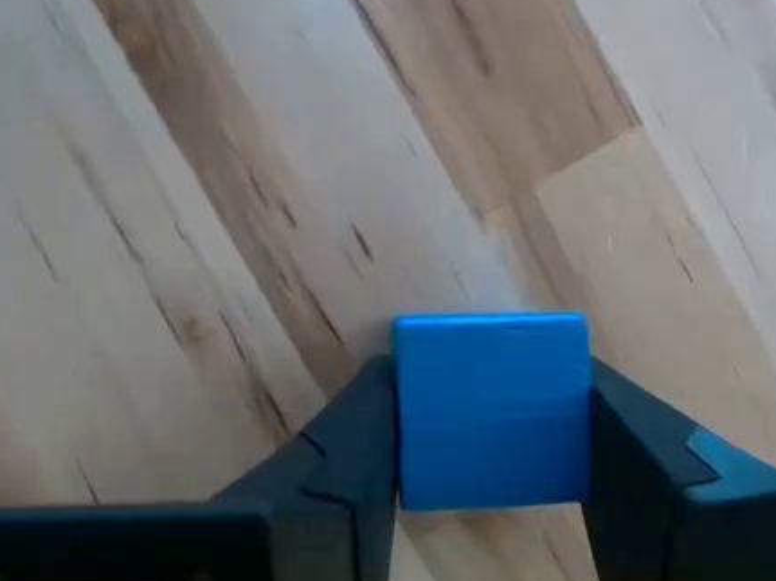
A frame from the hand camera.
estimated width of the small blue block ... 1.1 in.
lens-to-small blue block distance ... 3.6 in.
